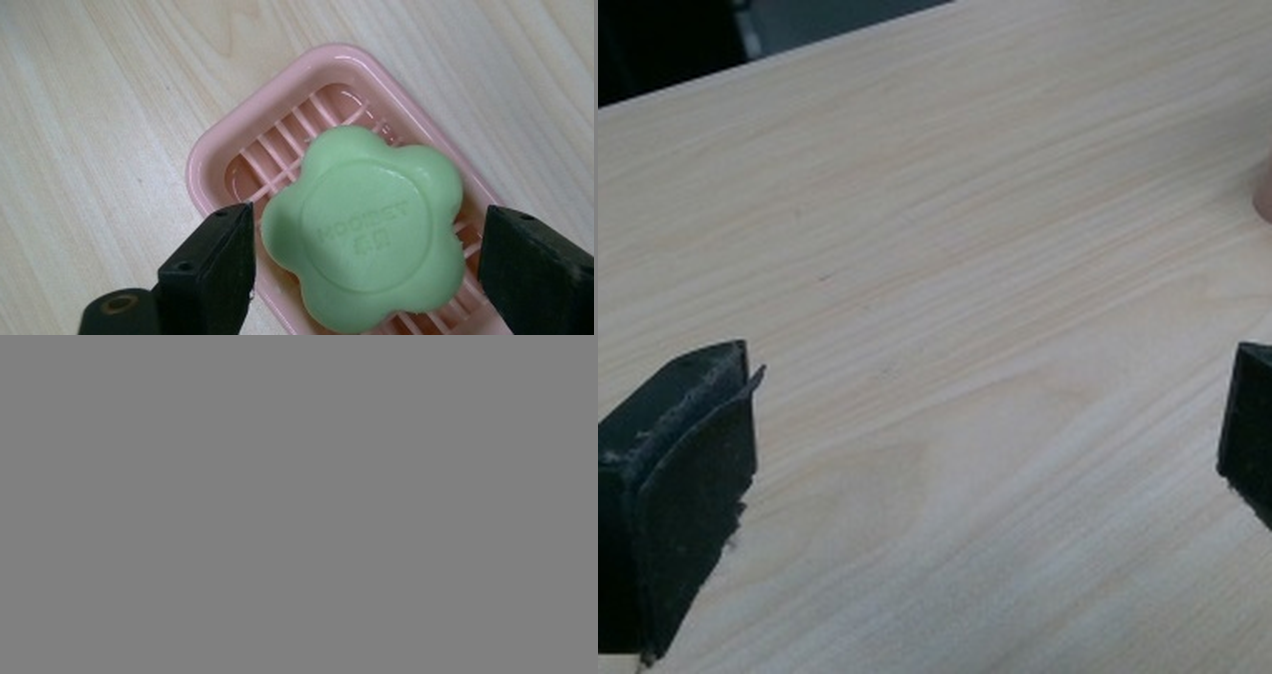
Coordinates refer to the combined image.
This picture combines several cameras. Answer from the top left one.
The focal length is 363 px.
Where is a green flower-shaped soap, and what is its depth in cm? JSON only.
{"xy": [363, 234], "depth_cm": 10.5}
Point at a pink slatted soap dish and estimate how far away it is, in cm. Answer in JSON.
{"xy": [222, 159], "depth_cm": 13.4}
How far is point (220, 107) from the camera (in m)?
0.168
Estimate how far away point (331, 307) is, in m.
0.106
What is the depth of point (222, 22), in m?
0.172
